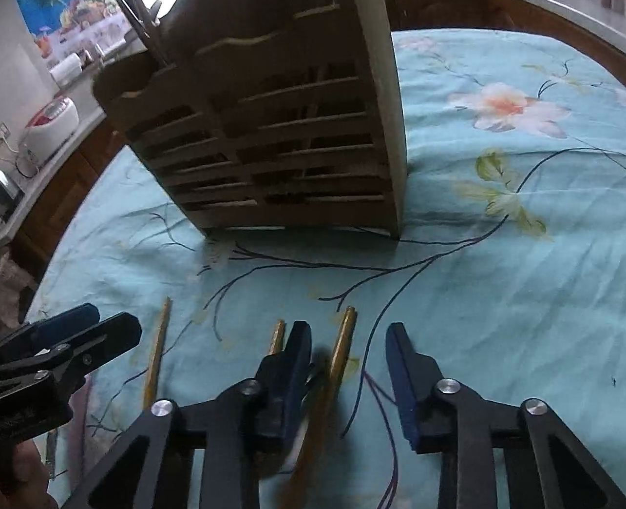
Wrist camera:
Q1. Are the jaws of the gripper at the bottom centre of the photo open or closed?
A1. The jaws are open, with a gap between them.

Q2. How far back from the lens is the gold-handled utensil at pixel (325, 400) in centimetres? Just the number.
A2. 11.8

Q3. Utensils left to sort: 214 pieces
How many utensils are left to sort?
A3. There are 214 pieces left to sort.

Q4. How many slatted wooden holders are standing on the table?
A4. One holder

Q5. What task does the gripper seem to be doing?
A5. It seems to be picking up gold-handled utensils from the table, perhaps to put them in the slatted holder.

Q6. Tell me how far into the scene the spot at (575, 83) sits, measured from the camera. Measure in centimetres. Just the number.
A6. 18.5

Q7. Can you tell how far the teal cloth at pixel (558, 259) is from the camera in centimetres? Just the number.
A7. 11.2

